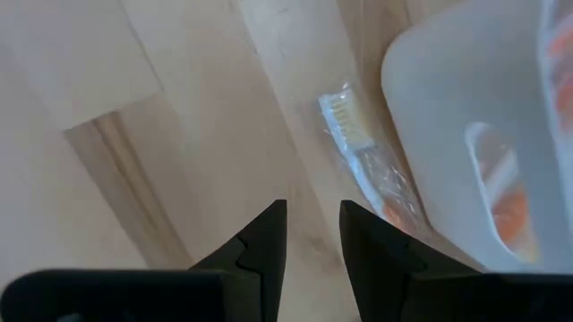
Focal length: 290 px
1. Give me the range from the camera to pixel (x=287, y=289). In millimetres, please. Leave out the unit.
157
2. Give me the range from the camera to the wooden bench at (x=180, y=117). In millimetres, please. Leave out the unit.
128
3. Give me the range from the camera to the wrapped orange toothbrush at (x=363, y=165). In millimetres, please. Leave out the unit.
154
